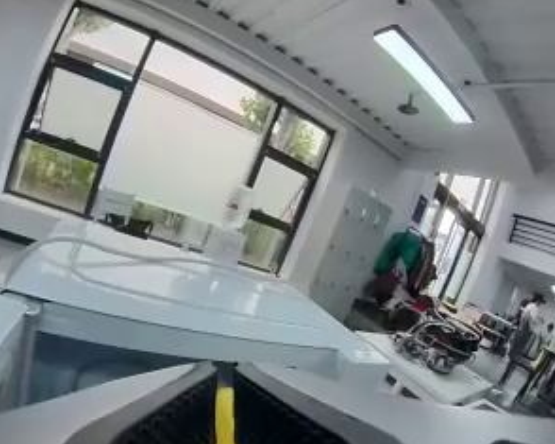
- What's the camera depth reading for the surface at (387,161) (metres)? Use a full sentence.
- The z-distance from the camera to the surface at (387,161) is 4.15m.
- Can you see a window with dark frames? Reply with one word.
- Yes
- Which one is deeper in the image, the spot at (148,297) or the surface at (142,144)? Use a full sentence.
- Ranking the surface at (142,144) and the spot at (148,297) by depth, the farther comes out as the surface at (142,144).
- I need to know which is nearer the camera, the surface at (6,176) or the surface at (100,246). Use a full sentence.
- Checking the surface at (6,176) against the surface at (100,246), the one with less depth is the surface at (100,246).
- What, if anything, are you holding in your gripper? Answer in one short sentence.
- I don't appear to be holding anything in my gripper.
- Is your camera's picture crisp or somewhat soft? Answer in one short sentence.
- The picture is somewhat soft, with little fine detail.
